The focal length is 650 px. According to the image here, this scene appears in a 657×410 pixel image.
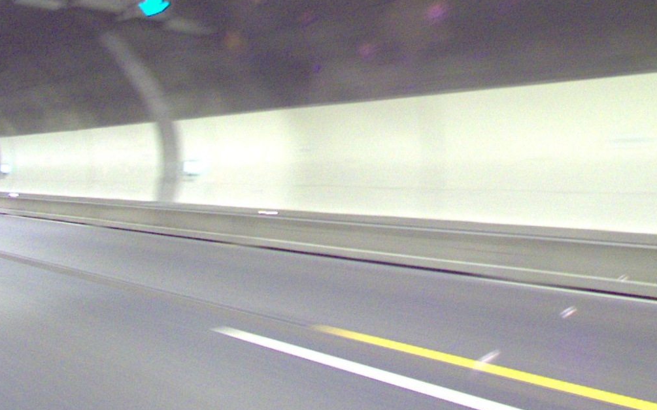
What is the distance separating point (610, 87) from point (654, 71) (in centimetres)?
93

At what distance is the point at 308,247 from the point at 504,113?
19.5ft

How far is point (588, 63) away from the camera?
12179 mm

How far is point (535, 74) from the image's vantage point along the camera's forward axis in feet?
43.0

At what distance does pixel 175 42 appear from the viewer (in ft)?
70.2

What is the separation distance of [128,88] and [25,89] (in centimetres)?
932

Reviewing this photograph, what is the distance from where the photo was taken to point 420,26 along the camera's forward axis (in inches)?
572

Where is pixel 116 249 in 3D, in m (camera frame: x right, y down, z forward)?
(-3.54, 0.72, 11.79)

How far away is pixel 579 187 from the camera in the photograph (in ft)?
41.9

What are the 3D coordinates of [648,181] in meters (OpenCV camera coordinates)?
(6.06, -0.41, 11.71)

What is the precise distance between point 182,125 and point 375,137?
9.79 metres

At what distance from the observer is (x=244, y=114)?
2133 cm

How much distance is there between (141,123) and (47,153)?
10.4 meters

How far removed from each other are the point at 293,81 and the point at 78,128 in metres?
15.8

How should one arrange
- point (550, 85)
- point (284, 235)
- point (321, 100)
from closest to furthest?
1. point (284, 235)
2. point (550, 85)
3. point (321, 100)

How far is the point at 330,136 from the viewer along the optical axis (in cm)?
1854

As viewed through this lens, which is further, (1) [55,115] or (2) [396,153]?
(1) [55,115]

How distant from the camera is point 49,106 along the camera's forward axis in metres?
32.0

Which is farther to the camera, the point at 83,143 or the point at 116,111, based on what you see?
the point at 83,143

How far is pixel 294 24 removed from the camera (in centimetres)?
1720

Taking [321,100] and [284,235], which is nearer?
[284,235]

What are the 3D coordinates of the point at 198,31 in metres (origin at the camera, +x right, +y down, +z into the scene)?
(-3.63, -4.80, 18.85)

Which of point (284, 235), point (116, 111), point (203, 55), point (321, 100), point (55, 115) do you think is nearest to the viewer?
point (284, 235)
